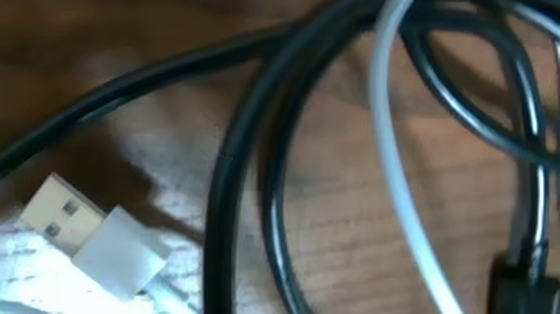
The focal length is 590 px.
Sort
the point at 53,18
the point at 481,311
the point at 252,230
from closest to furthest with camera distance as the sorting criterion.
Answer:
the point at 53,18
the point at 252,230
the point at 481,311

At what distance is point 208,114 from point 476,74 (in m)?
0.059

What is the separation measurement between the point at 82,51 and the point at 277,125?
0.038 m

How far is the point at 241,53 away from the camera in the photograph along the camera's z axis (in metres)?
0.107

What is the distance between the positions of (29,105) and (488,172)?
101mm

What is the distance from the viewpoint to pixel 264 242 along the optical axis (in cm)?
12.2

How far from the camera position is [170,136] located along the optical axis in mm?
111

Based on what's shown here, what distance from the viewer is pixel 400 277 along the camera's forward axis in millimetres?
142

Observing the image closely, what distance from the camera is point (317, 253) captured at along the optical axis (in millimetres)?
131

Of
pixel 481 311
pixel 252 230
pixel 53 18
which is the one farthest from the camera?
pixel 481 311

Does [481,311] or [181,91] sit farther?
[481,311]

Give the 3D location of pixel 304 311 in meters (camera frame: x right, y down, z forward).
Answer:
(0.005, 0.035, 0.129)

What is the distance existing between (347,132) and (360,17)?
28mm

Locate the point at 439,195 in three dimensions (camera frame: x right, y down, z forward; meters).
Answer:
(0.037, 0.009, 0.137)

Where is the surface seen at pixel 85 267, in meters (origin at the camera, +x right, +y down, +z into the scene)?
(-0.037, 0.021, 0.109)

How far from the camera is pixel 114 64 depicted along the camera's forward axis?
103 mm

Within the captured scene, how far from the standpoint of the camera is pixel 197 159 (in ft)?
0.375

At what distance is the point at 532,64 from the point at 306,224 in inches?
2.39

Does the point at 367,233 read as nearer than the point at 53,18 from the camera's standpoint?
No

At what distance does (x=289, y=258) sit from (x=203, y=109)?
4.0 centimetres

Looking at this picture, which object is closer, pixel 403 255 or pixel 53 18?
pixel 53 18

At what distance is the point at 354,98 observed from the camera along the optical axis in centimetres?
12.1

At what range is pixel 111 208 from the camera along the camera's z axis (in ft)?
0.365
